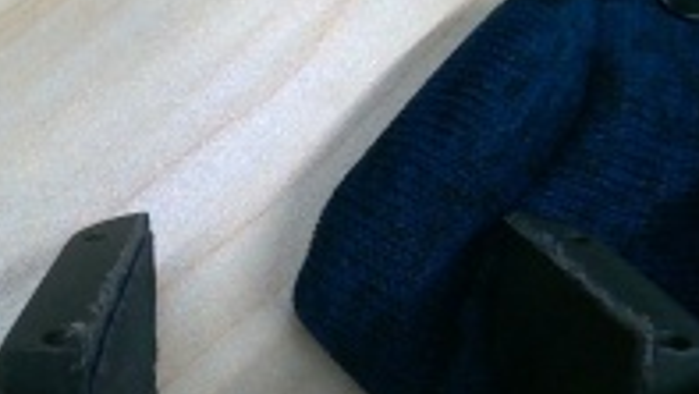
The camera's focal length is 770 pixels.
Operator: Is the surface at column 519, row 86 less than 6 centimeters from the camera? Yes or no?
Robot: No
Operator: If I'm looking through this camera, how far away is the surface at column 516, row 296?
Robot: 9.2 centimeters
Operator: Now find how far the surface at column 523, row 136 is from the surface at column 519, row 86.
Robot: 0.6 centimeters
